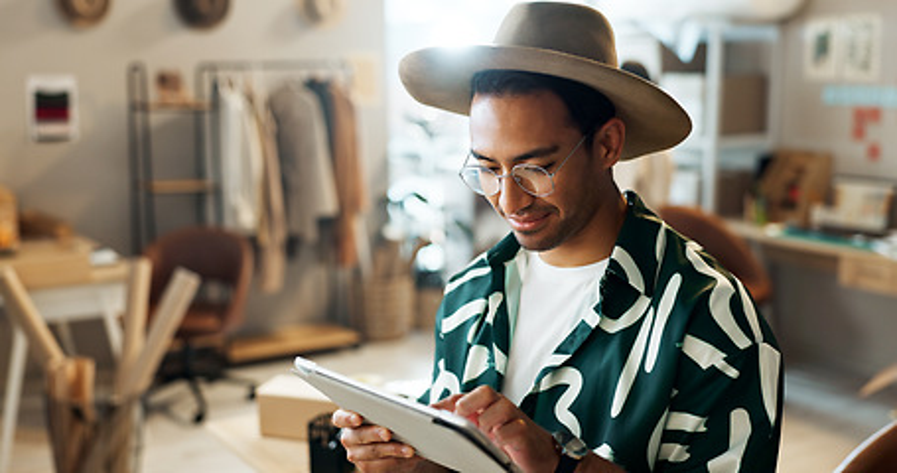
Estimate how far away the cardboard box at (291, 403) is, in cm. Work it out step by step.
Endpoints: (256, 407), (336, 407)
True size ≈ 18.2 cm
Size in the image = 336 - 256 = 80 px
Focal length ≈ 1000 px
Distance from the camera = focal length · true size / size in the image = 1000 · 18.2 / 80 = 227.5 cm
